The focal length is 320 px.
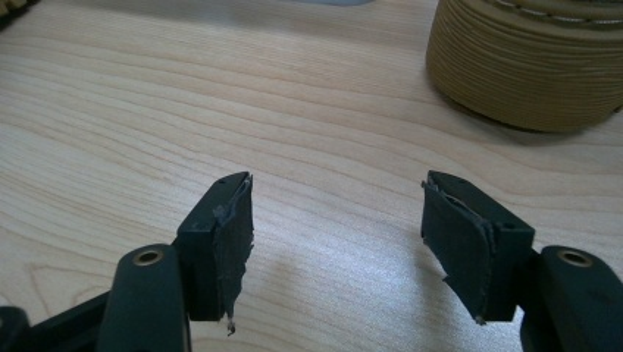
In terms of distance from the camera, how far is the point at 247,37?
0.653ft

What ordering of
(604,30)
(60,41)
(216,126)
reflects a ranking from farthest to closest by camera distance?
1. (60,41)
2. (216,126)
3. (604,30)

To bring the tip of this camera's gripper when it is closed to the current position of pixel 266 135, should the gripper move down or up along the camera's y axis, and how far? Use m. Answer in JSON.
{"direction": "up", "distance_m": 0.026}

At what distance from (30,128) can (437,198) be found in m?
0.222

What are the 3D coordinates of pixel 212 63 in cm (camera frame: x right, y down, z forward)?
(-5.9, -6.7, 19.1)

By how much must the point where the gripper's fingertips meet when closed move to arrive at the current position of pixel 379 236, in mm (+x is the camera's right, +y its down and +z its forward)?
(17, 17, 7)

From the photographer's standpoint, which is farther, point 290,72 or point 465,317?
point 290,72

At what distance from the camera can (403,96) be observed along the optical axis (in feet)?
0.508

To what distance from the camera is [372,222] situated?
0.123 m

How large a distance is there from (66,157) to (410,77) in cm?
18.3

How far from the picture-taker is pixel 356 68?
0.558 feet

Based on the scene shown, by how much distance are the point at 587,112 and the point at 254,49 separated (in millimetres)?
164

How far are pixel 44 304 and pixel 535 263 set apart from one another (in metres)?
0.165

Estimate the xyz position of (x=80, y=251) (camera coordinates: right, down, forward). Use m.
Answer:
(-0.098, 0.033, 0.135)

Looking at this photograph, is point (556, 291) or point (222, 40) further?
point (222, 40)

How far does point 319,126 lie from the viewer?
152 mm

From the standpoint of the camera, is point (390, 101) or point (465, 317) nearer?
point (465, 317)

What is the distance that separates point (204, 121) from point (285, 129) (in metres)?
0.045

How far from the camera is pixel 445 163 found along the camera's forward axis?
132 mm

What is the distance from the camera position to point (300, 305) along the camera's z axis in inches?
4.35

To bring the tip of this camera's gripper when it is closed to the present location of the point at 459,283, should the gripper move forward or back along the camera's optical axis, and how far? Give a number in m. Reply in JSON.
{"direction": "back", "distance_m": 0.034}

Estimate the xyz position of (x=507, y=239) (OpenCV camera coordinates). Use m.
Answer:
(0.040, 0.013, 0.064)

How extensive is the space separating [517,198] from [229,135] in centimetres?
12.7

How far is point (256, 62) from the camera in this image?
0.607ft

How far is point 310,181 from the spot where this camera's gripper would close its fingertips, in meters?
0.026

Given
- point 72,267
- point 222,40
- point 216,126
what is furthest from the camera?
point 222,40

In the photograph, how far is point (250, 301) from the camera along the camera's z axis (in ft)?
0.373
